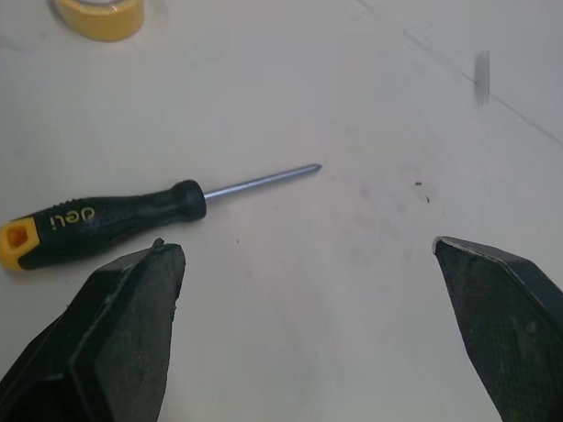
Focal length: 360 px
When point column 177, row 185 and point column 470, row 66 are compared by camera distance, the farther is point column 470, row 66.
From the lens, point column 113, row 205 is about 156 mm away.
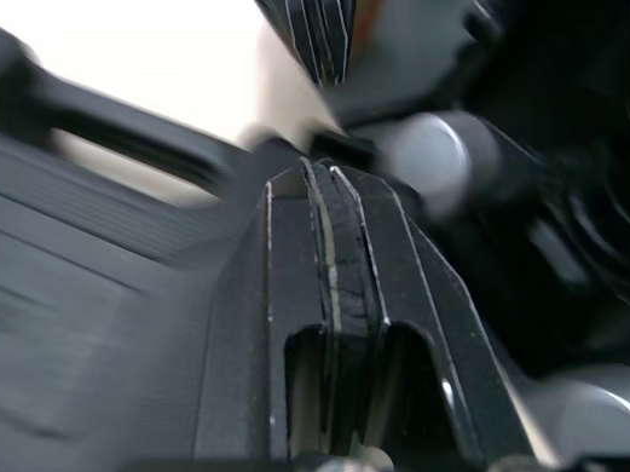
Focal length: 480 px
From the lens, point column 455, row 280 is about 63 mm away.
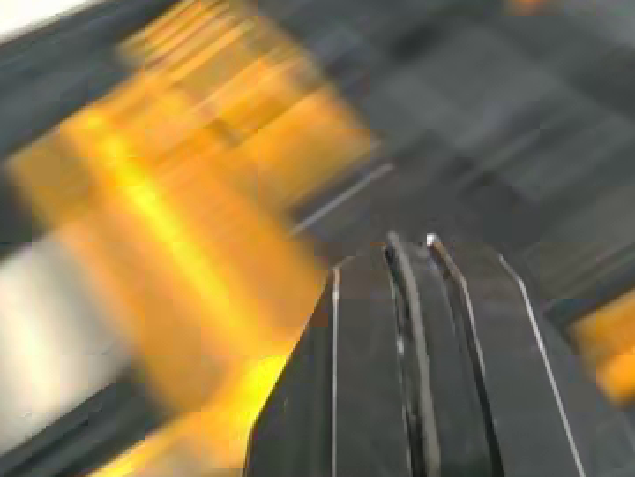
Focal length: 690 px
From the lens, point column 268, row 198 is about 179 mm away.
